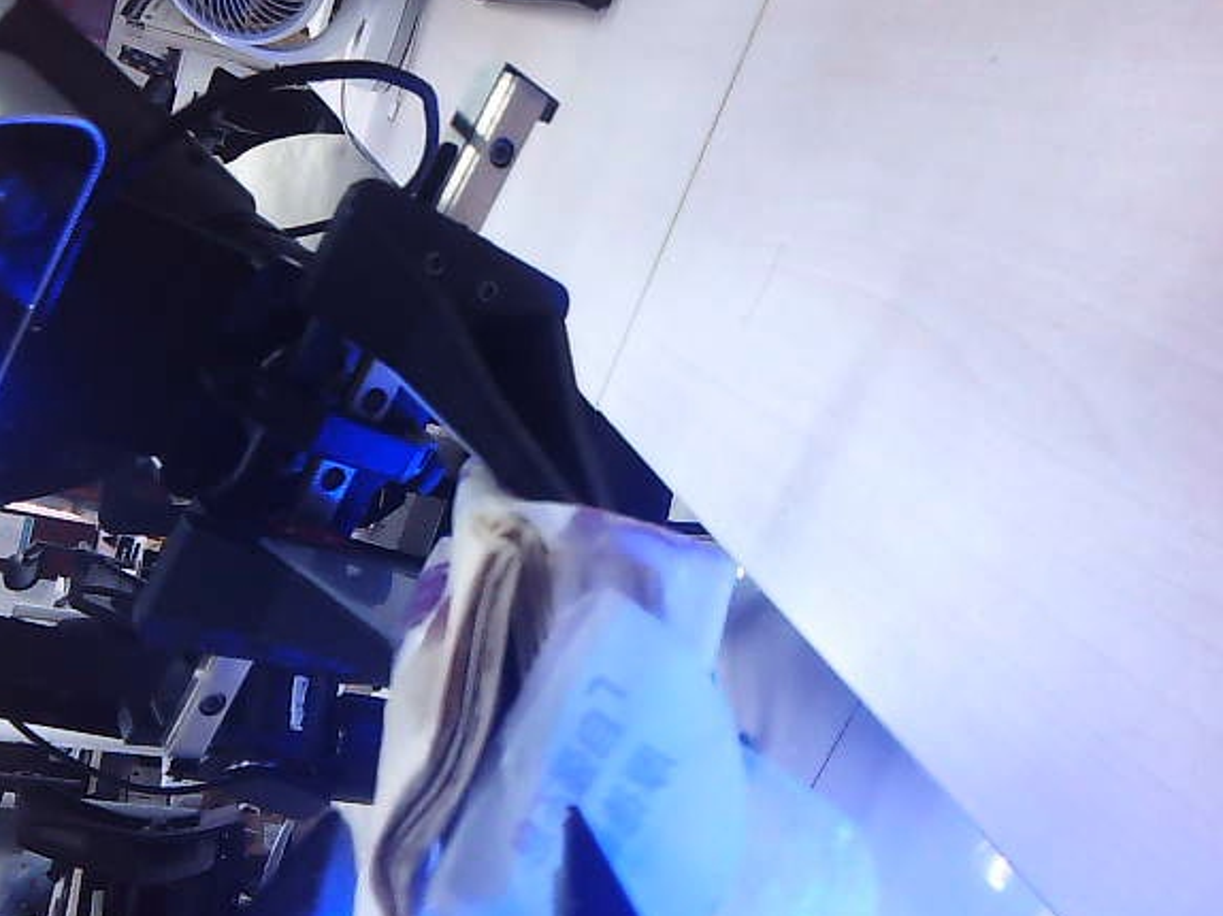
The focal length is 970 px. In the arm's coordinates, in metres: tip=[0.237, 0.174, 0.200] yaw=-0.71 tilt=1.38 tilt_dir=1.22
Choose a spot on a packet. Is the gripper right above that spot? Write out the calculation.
Packet: at (648, 748)
Going straight down, the gripper lands at: (550, 839)
Gap right in the image ≈ 0.003 m
Gap up in the image ≈ 0.010 m
Image right, in the arm's axes = (cos(yaw), sin(yaw)) = (cos(-0.71), sin(-0.71)) = (0.758, -0.652)
Image up, in the arm's axes = (-sin(yaw), cos(yaw)) = (0.652, 0.758)
Move = gap right × image right + gap up × image up = 0.003 × (0.758, -0.652) + 0.010 × (0.652, 0.758) = (0.009, 0.006) m
New position = tip + move = (0.237, 0.174) + (0.009, 0.006) = (0.246, 0.180) m
Distance to move = √(0.009² + 0.006²) = 0.011 m
Lined up (within 0.02 m)? 0.011 < 0.02, so yes
